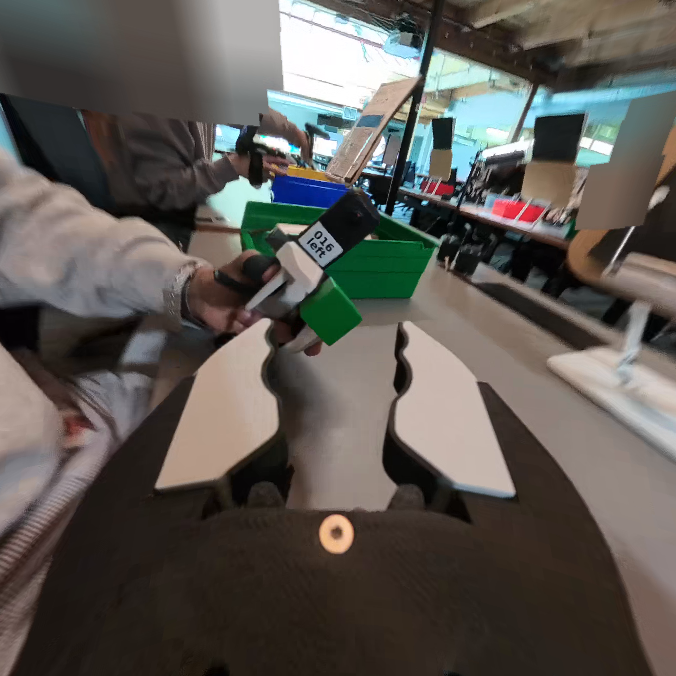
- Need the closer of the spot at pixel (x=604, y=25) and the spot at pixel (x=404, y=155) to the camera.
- The spot at pixel (x=404, y=155)
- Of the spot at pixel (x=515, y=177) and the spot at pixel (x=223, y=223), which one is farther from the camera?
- The spot at pixel (x=515, y=177)
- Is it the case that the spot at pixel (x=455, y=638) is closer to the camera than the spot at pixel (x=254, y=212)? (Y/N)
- Y
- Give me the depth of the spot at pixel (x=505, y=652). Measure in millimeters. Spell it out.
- Thirty-nine millimetres
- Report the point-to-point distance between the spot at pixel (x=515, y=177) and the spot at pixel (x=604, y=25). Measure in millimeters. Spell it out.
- Four thousand fifty-one millimetres
